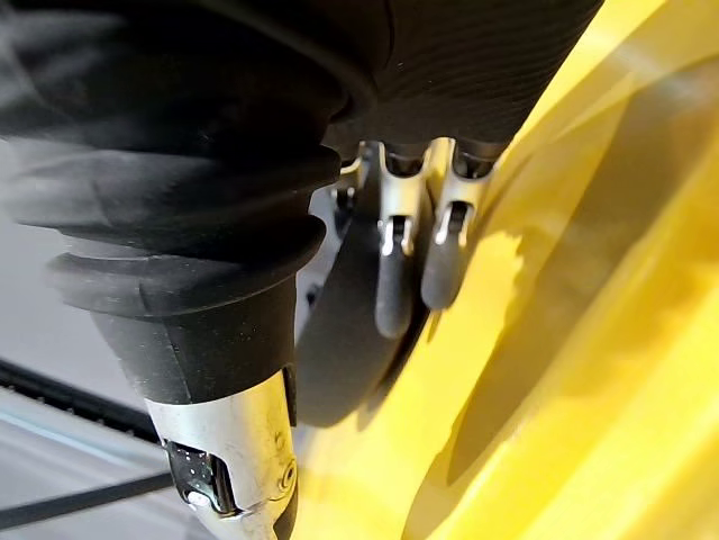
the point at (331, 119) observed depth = 6.9 centimetres
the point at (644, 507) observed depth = 9.7 centimetres
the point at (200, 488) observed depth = 8.1 centimetres
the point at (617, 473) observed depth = 10.5 centimetres
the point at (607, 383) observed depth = 11.2 centimetres
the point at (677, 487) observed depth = 9.2 centimetres
